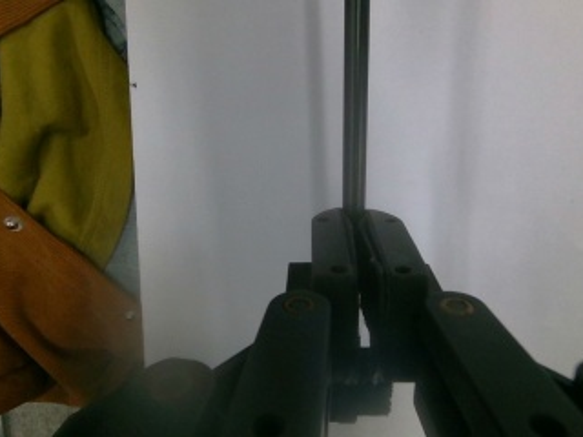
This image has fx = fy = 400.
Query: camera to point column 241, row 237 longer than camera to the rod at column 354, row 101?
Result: yes
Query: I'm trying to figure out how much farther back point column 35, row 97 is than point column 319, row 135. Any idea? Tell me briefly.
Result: The range offset of point column 35, row 97 beyond point column 319, row 135 is 63 millimeters.
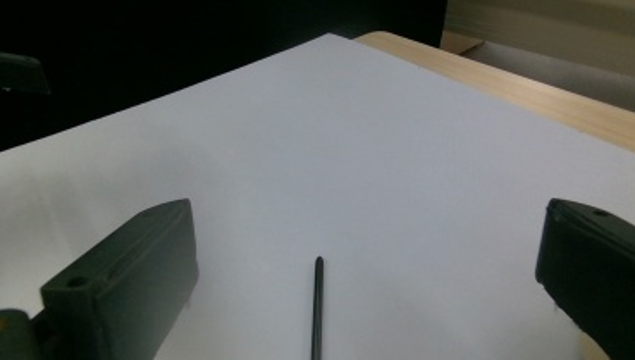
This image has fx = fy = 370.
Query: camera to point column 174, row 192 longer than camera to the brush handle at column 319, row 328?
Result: yes
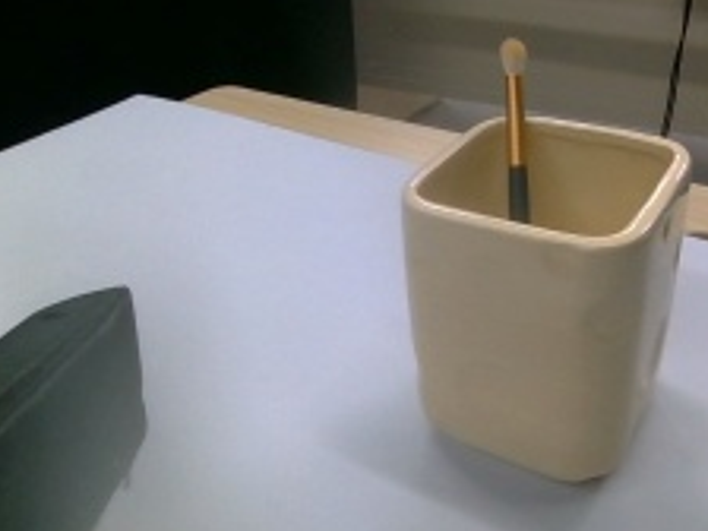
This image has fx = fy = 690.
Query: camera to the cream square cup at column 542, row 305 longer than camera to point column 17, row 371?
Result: yes
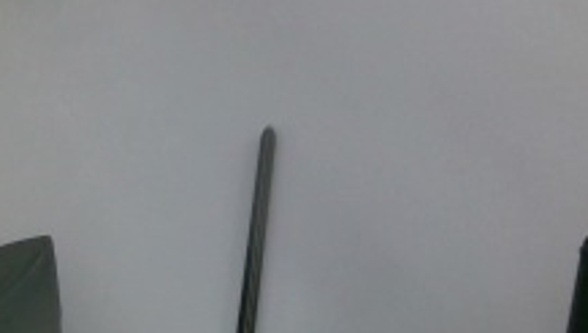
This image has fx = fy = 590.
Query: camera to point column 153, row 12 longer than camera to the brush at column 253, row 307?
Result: yes
